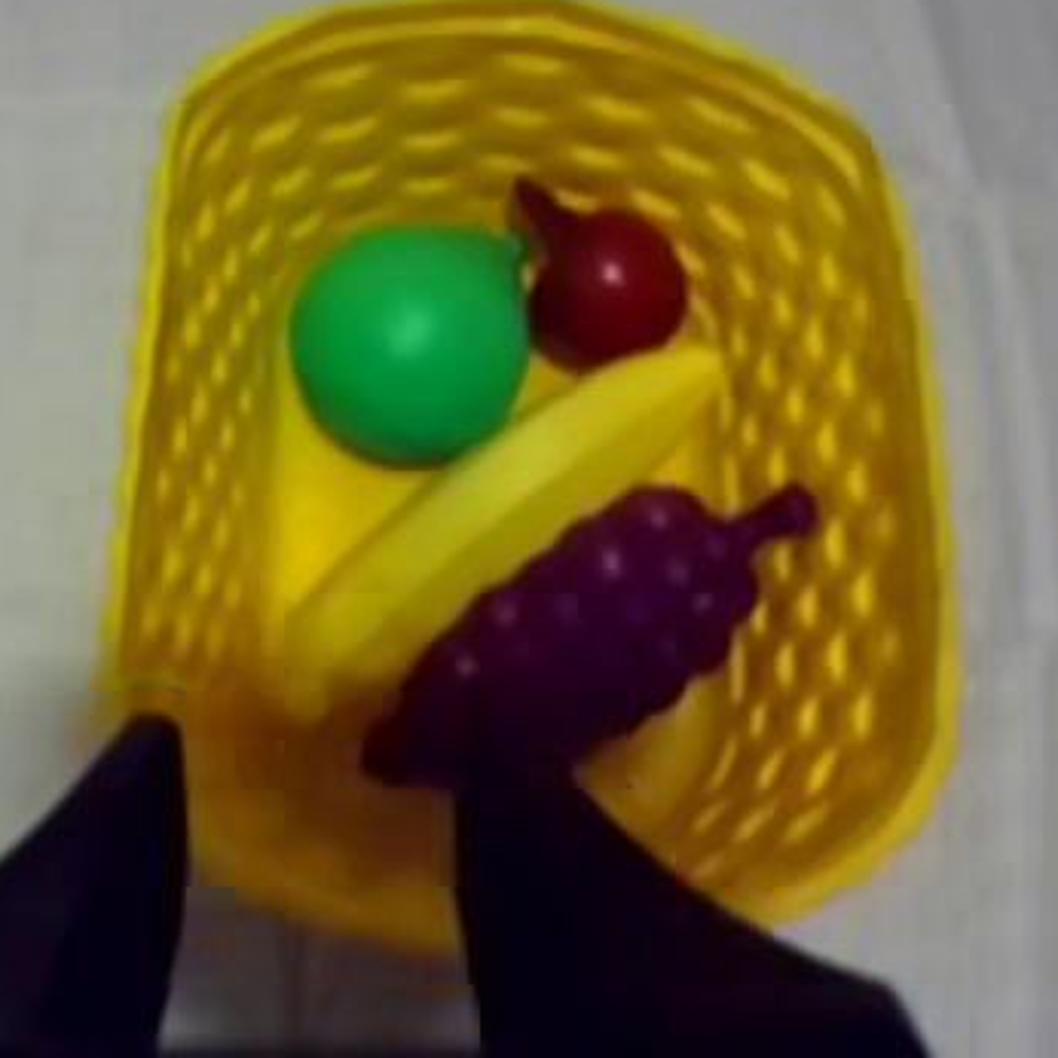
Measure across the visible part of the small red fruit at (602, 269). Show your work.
Actual size ≈ 4.2 cm
Edge pixels: (535, 278), (678, 259)
Size in pixels = √((678 − 535)² + (278 − 259)²) = 144 px
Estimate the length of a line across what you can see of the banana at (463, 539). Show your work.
Actual size ≈ 14.2 cm
Edge pixels: (284, 683), (703, 349)
Size in pixels = √((703 − 284)² + (683 − 349)²) = 536 px
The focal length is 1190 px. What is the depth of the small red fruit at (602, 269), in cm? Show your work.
Depth = focal length × actual size ÷ size in pixels = 1190 × 4.2 ÷ 144 = 34.7 cm
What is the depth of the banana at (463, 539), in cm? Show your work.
Depth = focal length × actual size ÷ size in pixels = 1190 × 14.2 ÷ 536 = 31.5 cm
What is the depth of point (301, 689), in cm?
30.1
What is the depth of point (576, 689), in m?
0.28
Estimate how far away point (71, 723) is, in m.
0.33
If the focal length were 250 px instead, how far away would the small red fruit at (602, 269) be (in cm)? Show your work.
Depth = focal length × actual size ÷ size in pixels = 250 × 4.2 ÷ 144 = 7.3 cm
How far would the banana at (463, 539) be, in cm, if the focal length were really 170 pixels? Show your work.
Depth = focal length × actual size ÷ size in pixels = 170 × 14.2 ÷ 536 = 4.5 cm
